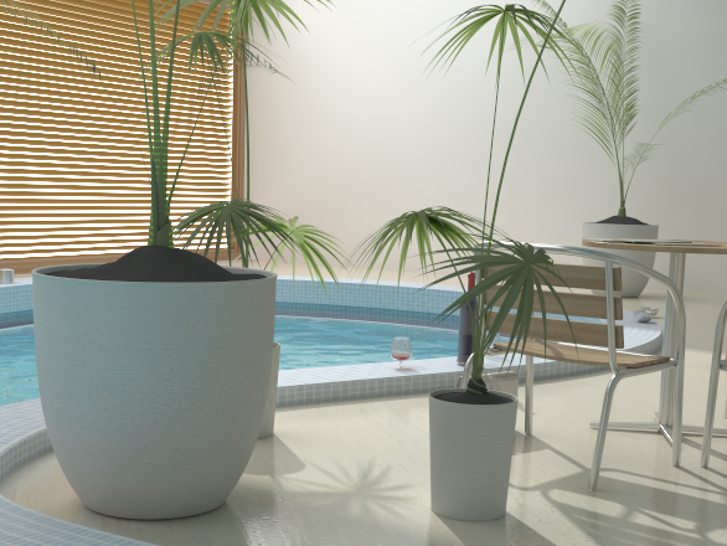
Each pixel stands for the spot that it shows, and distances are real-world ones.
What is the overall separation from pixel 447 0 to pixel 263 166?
289 centimetres

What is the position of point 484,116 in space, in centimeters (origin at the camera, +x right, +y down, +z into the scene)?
(124, -161, 1148)

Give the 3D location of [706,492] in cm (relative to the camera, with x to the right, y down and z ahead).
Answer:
(105, 67, 336)

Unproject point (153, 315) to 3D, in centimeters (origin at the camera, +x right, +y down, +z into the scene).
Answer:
(-52, 11, 269)

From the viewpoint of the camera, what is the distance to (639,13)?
1028cm

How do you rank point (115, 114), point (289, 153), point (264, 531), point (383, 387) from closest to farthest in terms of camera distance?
point (264, 531) → point (383, 387) → point (115, 114) → point (289, 153)

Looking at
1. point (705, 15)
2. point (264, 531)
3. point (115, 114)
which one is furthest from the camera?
point (115, 114)

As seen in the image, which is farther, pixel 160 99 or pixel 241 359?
pixel 160 99

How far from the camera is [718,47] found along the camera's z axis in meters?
10.3

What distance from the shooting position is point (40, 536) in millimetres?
2462

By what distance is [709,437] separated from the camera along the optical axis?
365 centimetres

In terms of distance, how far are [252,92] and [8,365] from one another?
22.5 feet

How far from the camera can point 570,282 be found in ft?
11.3

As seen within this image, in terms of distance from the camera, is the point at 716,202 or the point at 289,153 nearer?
the point at 716,202

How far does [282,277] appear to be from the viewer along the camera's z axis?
9825 mm

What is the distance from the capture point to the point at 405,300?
933 cm

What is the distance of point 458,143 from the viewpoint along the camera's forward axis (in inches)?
458

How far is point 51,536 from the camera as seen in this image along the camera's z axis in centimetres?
246

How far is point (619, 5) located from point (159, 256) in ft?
28.6

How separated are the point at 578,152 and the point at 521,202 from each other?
77cm

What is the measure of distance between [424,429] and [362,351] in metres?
3.68

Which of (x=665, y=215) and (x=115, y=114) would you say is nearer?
(x=665, y=215)

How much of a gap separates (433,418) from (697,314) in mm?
6032
